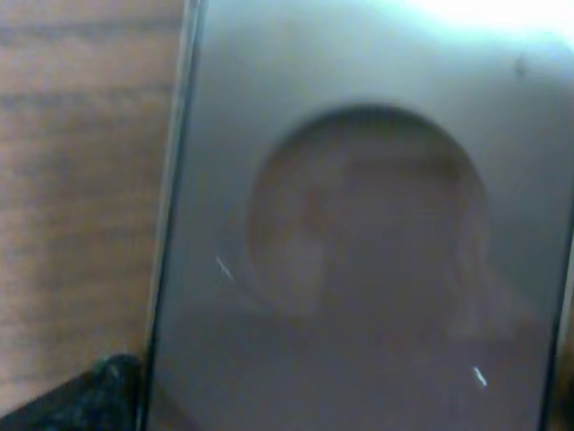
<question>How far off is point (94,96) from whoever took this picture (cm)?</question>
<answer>10.2 centimeters</answer>
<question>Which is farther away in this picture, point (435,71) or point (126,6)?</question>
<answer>point (126,6)</answer>
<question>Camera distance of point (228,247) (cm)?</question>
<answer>8.7 centimeters</answer>
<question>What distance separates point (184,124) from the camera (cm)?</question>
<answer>8.8 centimeters</answer>
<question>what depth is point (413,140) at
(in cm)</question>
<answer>8.2 centimeters</answer>
